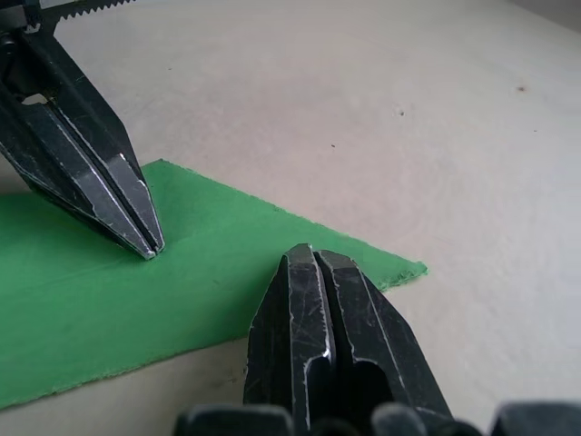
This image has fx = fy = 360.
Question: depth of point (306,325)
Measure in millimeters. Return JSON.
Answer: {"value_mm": 63}

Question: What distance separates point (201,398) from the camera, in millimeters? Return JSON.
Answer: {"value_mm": 89}

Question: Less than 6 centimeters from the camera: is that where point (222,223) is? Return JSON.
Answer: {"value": false}

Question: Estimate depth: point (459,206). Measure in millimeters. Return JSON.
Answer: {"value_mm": 120}

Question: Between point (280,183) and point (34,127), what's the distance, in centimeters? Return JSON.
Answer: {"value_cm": 7.8}

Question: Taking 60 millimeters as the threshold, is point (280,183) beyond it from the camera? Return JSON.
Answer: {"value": true}

